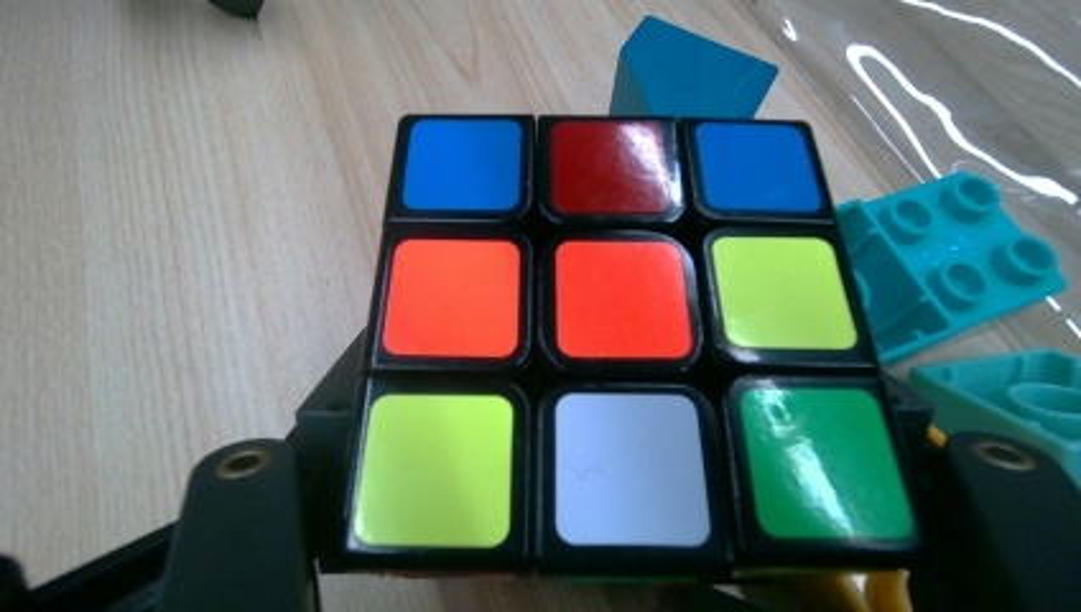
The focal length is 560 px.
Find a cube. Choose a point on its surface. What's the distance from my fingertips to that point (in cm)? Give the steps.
Where the fingertips would meet: pixel (583, 338), depth: about 11.2 cm
Cube: pixel (631, 337), depth: about 6.9 cm
Forward = object depth - fingertip depth = 6.9 - 11.2 = -4.3 cm
Right of the fingertips: about 0.3 cm
Down from the fingertips: about -0.3 cm
Straight-line distance = sqrt(forward^2 + right^2 + down^2) = sqrt((-4.3)^2 + 0.3^2 + (-0.3)^2) = 4.3 cm
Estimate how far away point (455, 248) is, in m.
0.08
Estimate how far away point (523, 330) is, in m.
0.07
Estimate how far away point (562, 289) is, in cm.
7.2
